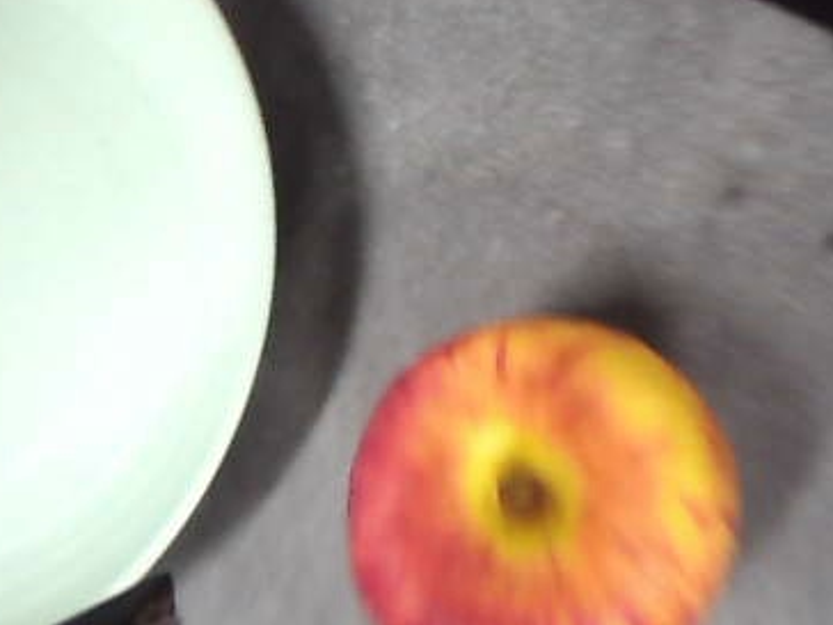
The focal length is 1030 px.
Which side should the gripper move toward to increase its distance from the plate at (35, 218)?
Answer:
right
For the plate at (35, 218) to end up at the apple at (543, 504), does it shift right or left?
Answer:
right
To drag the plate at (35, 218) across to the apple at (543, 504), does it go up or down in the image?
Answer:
down
